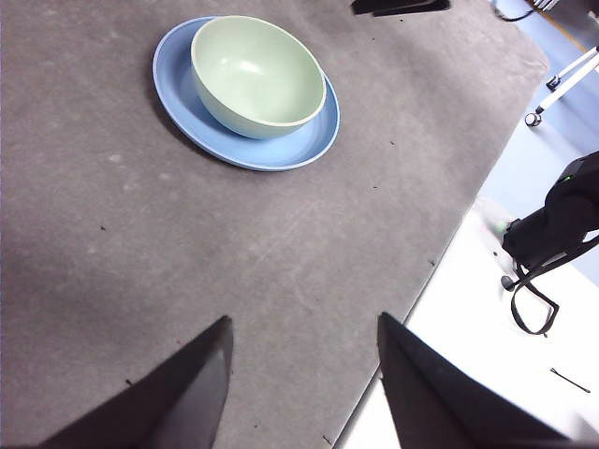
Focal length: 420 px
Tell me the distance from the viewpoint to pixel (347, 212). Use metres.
0.456 metres
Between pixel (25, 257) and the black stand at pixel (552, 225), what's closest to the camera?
Pixel (25, 257)
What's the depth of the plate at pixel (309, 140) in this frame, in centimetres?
46.9 centimetres
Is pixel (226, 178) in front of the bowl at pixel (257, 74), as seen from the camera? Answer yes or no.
Yes
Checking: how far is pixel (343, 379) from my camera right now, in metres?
0.370 metres
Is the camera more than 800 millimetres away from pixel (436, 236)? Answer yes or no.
No
